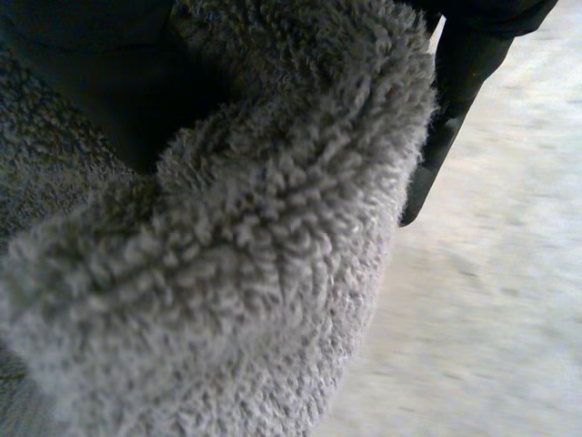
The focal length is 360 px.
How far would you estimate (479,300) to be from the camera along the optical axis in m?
0.512

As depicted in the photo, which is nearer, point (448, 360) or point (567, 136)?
point (448, 360)

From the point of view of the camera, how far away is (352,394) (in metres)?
0.473

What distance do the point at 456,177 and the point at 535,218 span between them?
0.134m

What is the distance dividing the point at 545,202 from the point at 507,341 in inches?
9.18

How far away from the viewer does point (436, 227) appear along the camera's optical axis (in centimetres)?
55.3

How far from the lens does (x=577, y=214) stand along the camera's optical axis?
1.825 feet

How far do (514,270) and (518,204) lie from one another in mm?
111

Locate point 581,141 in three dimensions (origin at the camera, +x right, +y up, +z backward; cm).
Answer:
(49.7, 12.5, -60.1)

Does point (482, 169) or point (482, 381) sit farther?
point (482, 169)

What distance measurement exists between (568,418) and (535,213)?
283 mm

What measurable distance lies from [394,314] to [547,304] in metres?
0.222

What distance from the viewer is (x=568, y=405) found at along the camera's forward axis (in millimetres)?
463

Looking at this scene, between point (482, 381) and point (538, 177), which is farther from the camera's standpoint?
point (538, 177)

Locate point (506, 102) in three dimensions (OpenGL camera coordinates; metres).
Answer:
(0.389, 0.201, -0.630)

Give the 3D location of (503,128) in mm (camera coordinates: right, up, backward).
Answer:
(372, 150, -614)

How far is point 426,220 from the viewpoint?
1.828 ft

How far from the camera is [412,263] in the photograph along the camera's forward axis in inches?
21.01

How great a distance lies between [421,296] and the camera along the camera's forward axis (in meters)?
0.516

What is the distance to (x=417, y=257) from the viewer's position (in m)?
0.537

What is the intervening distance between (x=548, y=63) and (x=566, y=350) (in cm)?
50.8
